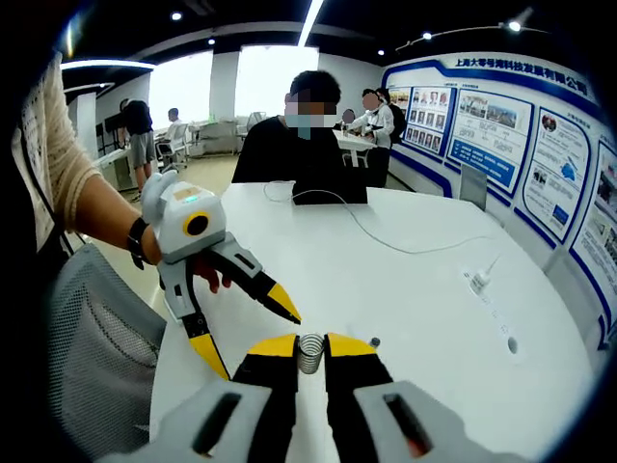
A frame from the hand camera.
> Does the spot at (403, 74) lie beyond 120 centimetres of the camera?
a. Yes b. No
a
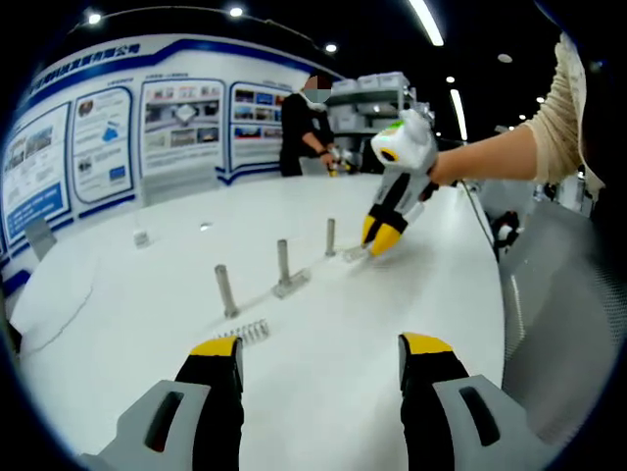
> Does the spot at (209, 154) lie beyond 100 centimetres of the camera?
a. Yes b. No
a
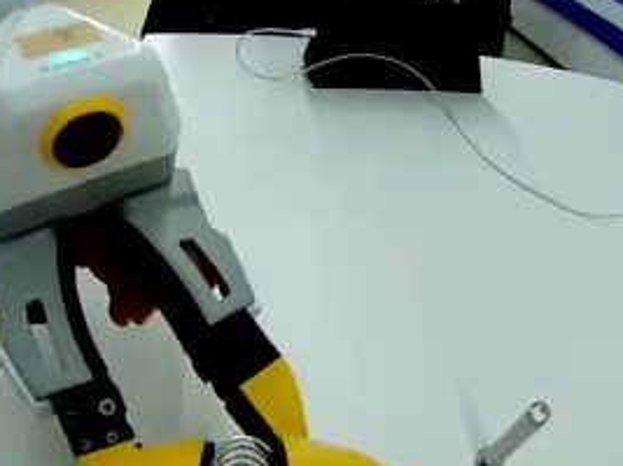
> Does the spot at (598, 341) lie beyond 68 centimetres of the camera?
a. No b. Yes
a
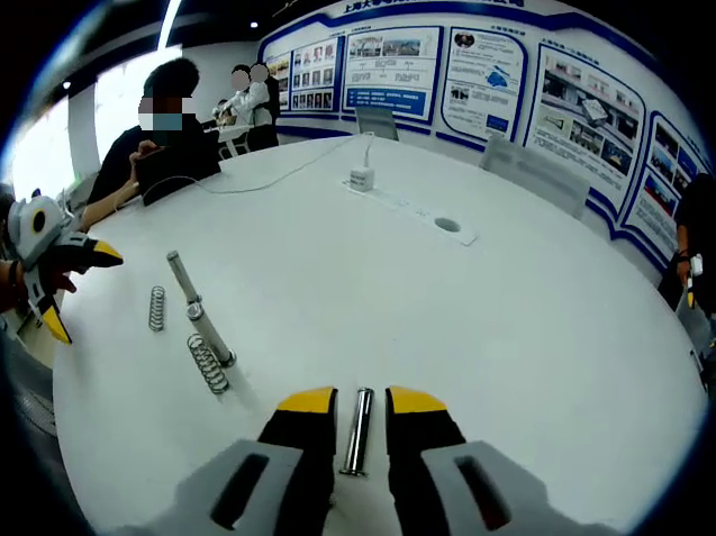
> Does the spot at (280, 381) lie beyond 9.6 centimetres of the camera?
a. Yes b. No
a
